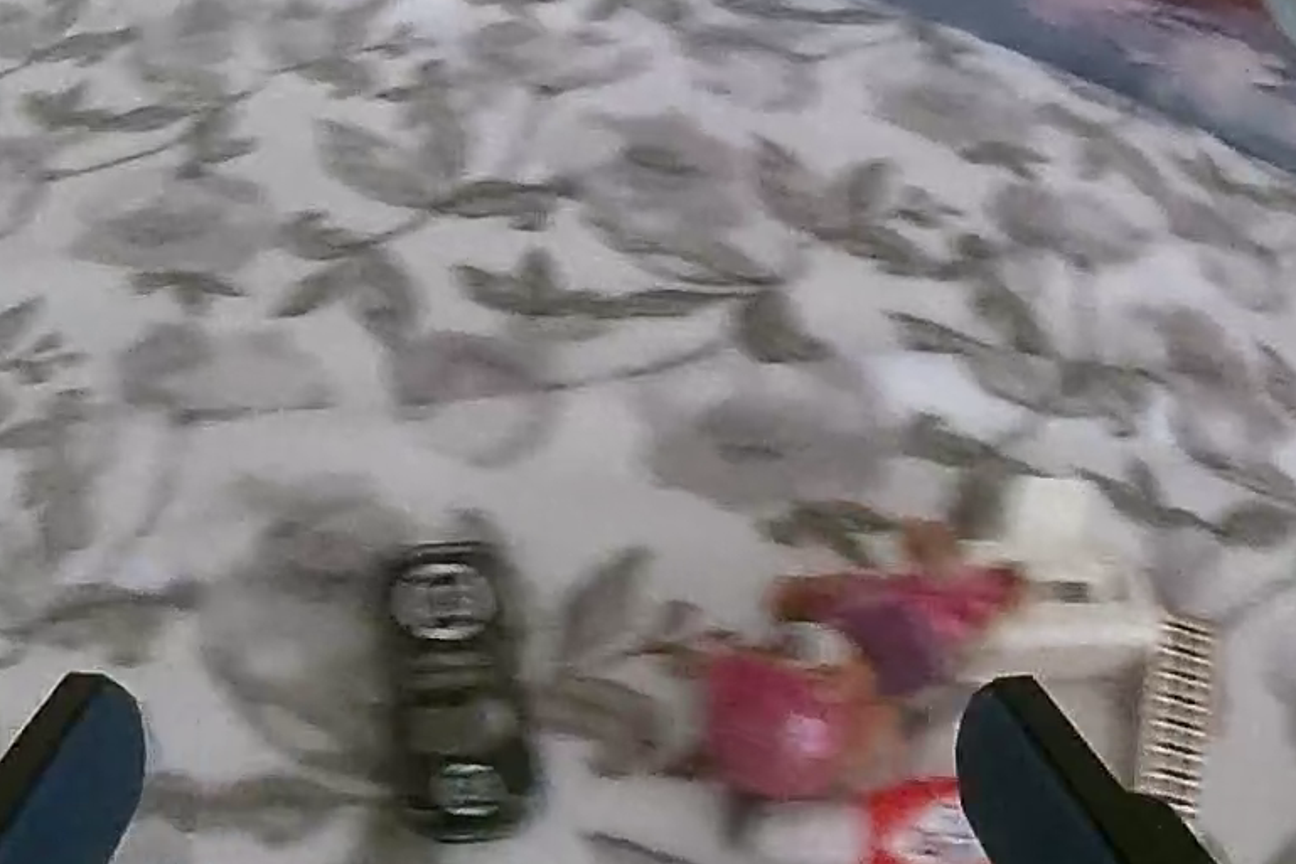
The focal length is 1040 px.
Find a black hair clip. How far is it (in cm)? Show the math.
Pixel: (455, 694)
Edges: (444, 541), (469, 844)
Apparent span = √((469 - 444)² + (844 - 541)²) = 304 px
Physical span ≈ 7.1 cm
Distance = focal length · physical span / apparent span = 1040 · 7.1 / 304 = 24.3 cm
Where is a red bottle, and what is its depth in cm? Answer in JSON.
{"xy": [917, 834], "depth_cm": 20.8}
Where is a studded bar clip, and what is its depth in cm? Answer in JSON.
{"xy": [1175, 703], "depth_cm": 22.9}
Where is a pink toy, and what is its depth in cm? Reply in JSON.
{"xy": [774, 708], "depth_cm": 21.1}
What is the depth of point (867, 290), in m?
0.328
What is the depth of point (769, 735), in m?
0.211
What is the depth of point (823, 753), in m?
0.210
